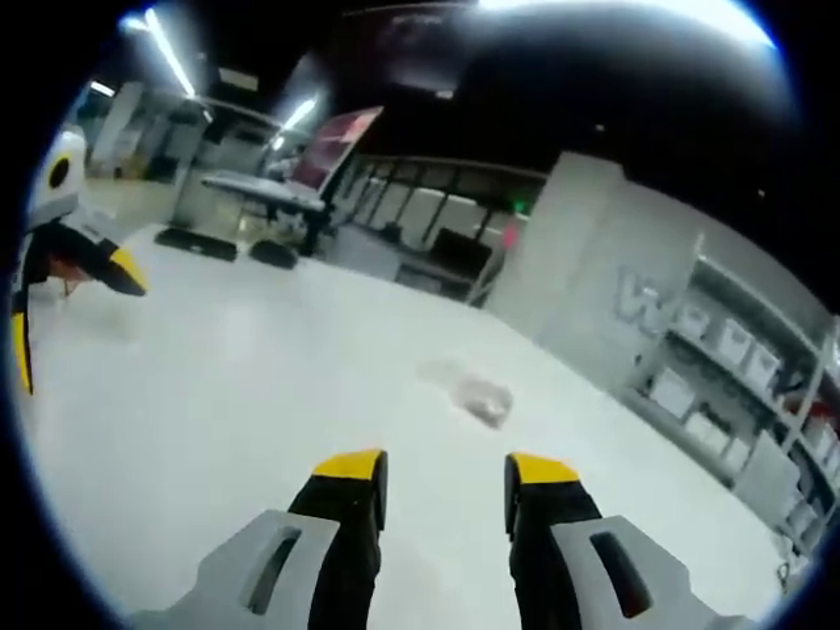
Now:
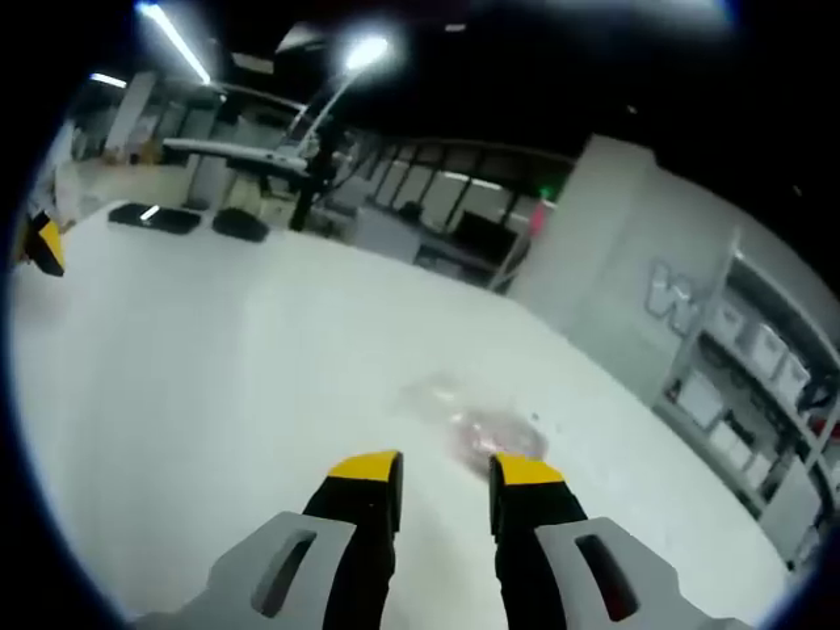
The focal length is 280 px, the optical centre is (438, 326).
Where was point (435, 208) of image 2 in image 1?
[412, 225]
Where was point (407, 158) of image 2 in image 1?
[384, 175]
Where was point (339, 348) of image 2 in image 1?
[376, 347]
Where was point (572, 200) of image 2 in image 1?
[545, 214]
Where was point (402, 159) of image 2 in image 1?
[379, 176]
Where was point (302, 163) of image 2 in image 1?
[322, 204]
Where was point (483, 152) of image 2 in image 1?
[458, 169]
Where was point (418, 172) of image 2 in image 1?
[395, 190]
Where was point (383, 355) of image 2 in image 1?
[403, 351]
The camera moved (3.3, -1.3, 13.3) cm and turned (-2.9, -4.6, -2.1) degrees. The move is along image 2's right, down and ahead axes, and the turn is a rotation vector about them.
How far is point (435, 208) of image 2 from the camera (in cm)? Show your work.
Match in image 1: (412, 225)
Lens distortion: too large to triangulate
Depth ≈ 419.4 cm
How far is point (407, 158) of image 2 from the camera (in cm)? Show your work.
Match in image 1: (384, 175)
Lens distortion: too large to triangulate
Depth ≈ 460.5 cm
